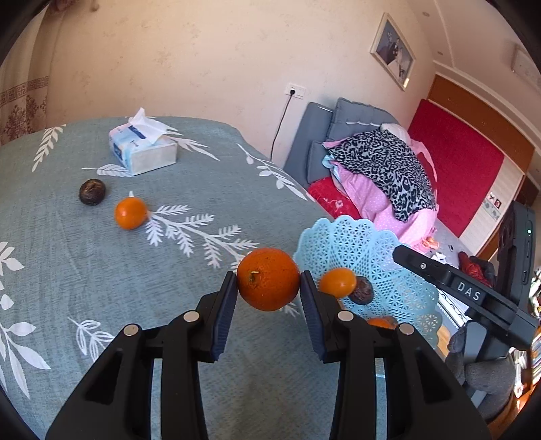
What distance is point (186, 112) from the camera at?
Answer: 0.981 m.
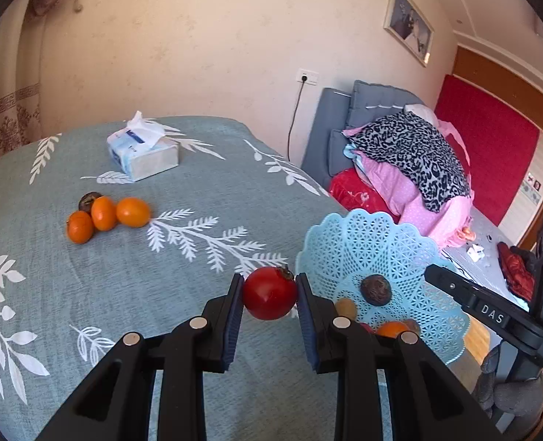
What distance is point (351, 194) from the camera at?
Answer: 1.406 m.
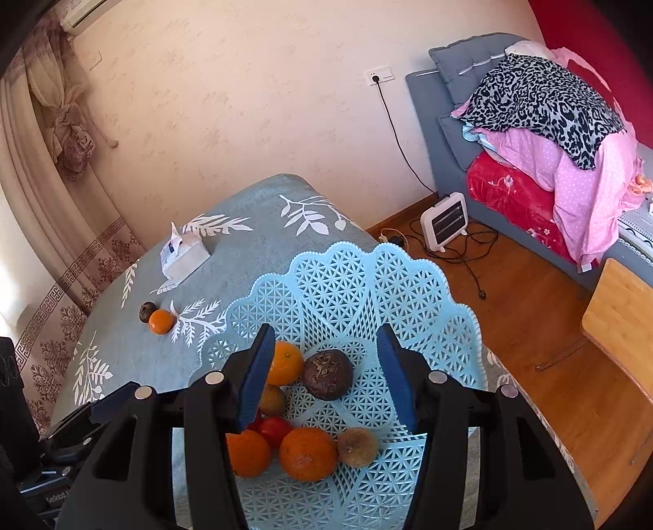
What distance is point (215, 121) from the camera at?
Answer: 0.959 m.
